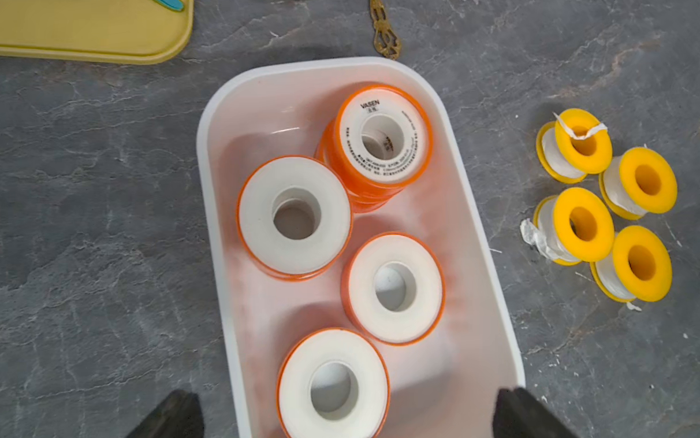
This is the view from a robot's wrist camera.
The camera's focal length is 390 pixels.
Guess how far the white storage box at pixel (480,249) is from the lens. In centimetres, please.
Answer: 24.8
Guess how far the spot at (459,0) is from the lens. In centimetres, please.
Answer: 36.8
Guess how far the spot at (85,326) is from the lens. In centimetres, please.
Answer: 24.9
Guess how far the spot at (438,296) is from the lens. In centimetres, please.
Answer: 27.6
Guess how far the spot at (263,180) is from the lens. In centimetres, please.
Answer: 23.4
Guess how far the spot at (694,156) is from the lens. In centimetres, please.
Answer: 39.9
